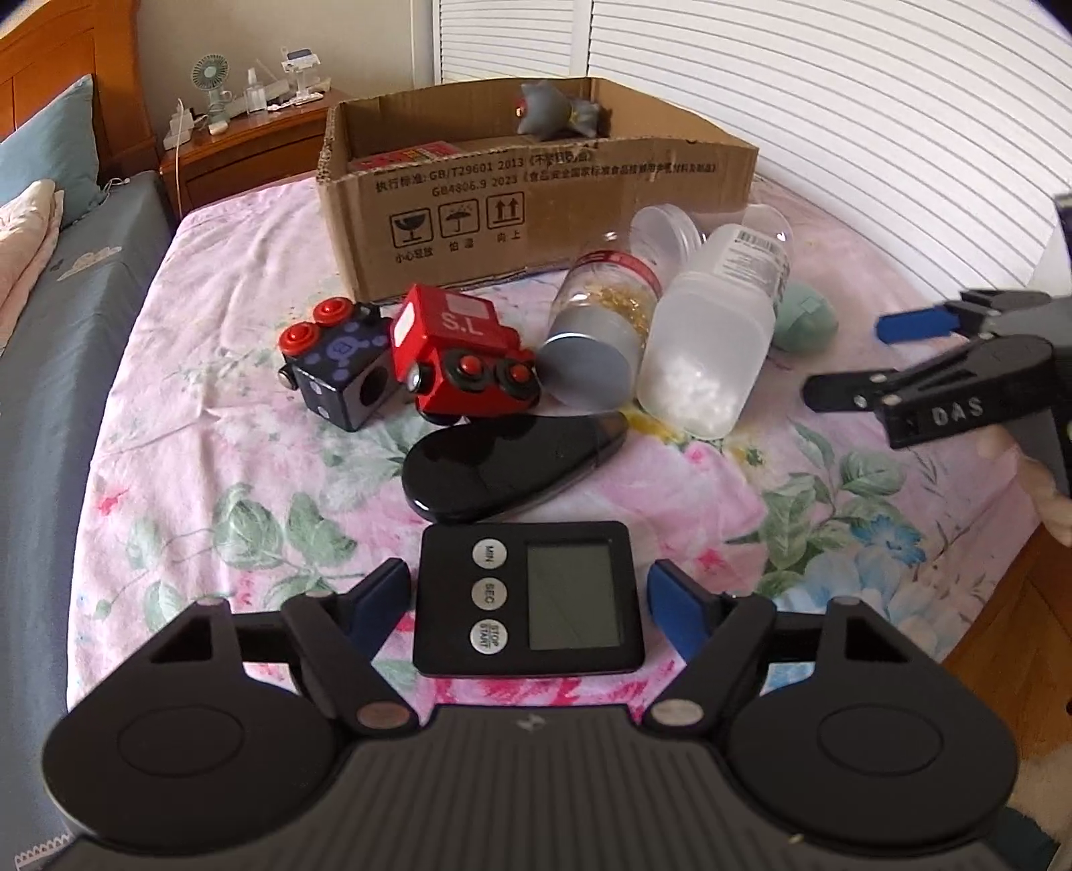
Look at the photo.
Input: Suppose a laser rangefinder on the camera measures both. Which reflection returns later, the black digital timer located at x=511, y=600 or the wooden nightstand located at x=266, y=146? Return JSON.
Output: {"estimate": "the wooden nightstand"}
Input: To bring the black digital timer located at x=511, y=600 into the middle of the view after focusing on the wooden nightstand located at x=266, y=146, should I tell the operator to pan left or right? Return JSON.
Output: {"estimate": "right"}
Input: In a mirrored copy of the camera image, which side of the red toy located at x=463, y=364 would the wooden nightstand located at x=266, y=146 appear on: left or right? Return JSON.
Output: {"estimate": "right"}
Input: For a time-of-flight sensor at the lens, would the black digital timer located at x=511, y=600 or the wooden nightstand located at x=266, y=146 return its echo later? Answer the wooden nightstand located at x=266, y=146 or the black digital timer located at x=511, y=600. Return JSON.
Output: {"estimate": "the wooden nightstand"}
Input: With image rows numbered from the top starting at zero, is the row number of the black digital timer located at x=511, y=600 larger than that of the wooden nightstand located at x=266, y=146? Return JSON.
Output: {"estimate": "yes"}
